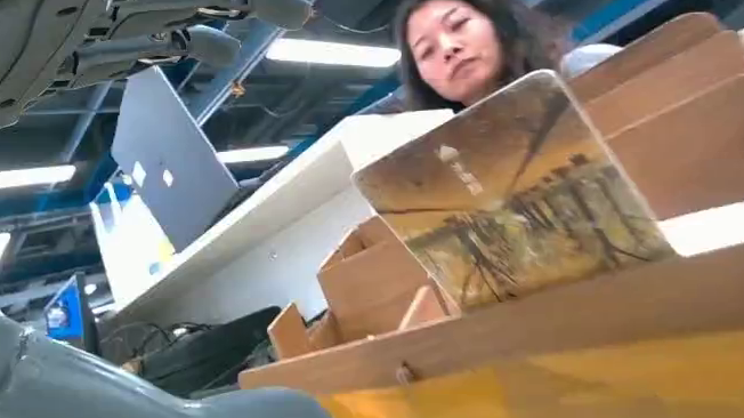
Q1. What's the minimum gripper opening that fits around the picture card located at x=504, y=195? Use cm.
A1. 5.2 cm

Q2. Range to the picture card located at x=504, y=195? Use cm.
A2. 10.9 cm

